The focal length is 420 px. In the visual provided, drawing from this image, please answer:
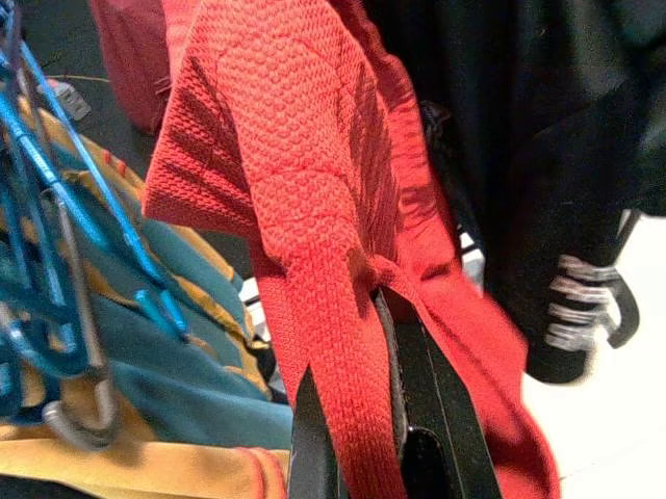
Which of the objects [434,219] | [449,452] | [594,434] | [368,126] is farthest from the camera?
[594,434]

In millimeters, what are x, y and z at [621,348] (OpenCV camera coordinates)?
(550, 204, 792)

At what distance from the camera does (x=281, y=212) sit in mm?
65

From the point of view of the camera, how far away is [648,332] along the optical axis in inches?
31.20

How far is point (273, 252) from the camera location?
6.4 centimetres

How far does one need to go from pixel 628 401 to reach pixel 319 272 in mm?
916

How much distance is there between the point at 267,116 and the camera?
0.227 ft

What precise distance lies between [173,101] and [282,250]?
0.126ft

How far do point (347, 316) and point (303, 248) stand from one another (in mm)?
12

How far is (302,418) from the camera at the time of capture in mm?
68

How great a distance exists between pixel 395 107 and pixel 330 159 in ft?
0.278

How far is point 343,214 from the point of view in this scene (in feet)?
0.218

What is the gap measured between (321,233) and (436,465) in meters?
0.038

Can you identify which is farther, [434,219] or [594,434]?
[594,434]

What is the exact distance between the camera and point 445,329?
0.458 ft

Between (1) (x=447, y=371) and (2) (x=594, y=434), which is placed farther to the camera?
(2) (x=594, y=434)

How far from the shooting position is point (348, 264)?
0.065 meters

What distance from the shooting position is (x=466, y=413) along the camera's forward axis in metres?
0.067

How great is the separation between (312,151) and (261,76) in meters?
0.016

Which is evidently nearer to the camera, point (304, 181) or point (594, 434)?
point (304, 181)

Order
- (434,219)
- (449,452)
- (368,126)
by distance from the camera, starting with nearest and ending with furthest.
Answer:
(449,452) → (368,126) → (434,219)

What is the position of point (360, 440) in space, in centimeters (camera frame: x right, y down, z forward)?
(0.4, 2.9, 6.2)

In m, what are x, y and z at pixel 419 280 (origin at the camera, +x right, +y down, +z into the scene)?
(0.033, 0.014, 0.157)
